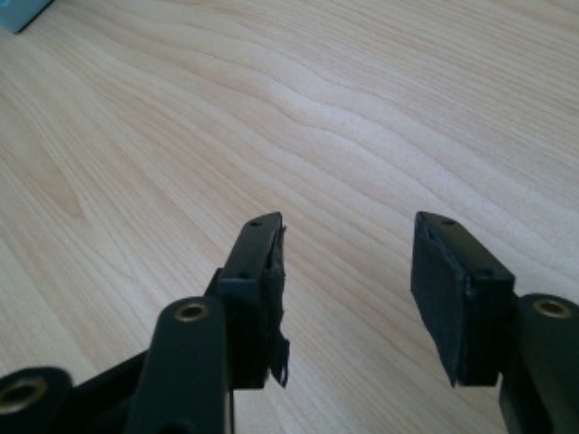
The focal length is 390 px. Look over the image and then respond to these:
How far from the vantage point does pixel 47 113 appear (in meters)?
0.247

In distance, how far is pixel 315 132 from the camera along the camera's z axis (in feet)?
0.619

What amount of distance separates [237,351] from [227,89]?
170mm

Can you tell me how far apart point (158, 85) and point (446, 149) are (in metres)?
0.162

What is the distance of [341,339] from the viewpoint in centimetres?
15.2

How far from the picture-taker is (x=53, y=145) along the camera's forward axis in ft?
0.773

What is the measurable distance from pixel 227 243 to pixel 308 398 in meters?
0.074

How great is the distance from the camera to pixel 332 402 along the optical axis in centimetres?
14.5

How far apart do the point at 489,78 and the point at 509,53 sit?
0.017 meters

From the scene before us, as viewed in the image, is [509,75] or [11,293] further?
[11,293]

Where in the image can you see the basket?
(11, 9)

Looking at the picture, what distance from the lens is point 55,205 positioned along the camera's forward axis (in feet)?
0.716

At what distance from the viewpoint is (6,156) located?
243 millimetres

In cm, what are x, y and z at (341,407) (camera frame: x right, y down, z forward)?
(1.9, 7.0, 14.3)

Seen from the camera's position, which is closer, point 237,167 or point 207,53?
point 237,167

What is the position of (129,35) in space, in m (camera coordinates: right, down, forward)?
(-0.100, -0.114, 0.253)

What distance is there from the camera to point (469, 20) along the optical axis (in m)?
0.187

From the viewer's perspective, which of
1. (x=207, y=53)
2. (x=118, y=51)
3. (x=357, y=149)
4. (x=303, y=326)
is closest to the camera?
(x=303, y=326)
